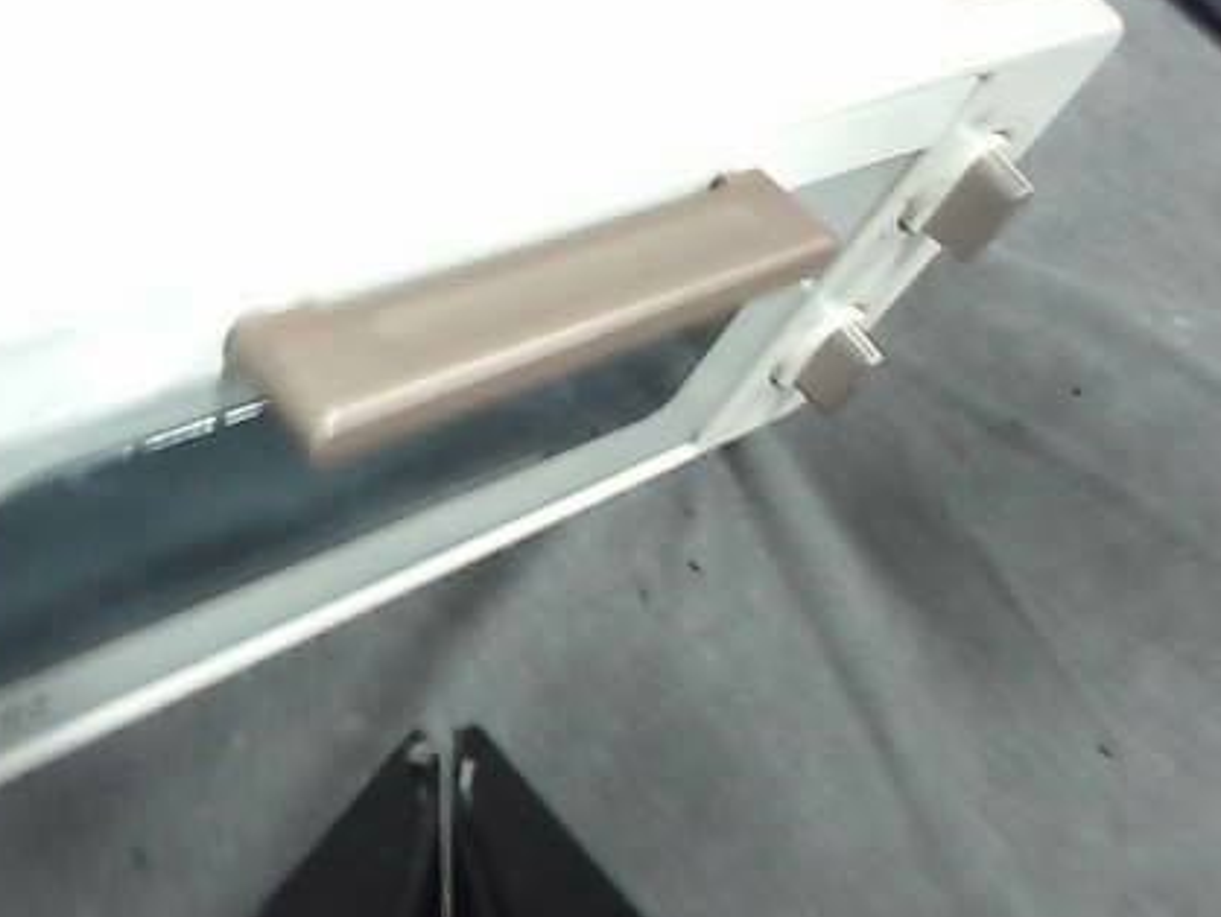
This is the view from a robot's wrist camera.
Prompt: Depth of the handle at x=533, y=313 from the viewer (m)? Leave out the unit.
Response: 0.242

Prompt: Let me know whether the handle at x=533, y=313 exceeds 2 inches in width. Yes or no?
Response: No.

